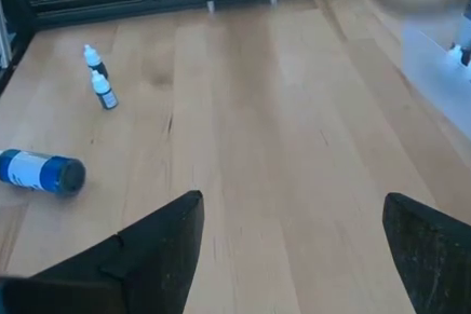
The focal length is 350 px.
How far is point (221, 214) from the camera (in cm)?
31.8
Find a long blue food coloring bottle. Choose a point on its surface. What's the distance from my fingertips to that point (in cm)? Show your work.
Where the fingertips would meet: at (295, 212), depth ≈ 10.9 cm
Long blue food coloring bottle: at (52, 173), depth ≈ 32.1 cm
Forward = object depth - fingertip depth = 32.1 - 10.9 = 21.2 cm
Right of the fingertips ≈ -20.4 cm
Down from the fingertips ≈ 0.0 cm
Straight-line distance = √(forward² + right² + down²) = √(21.2² + (-20.4)² + 0.0²) = 29.4 cm
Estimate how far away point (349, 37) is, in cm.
50.8
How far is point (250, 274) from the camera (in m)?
0.28
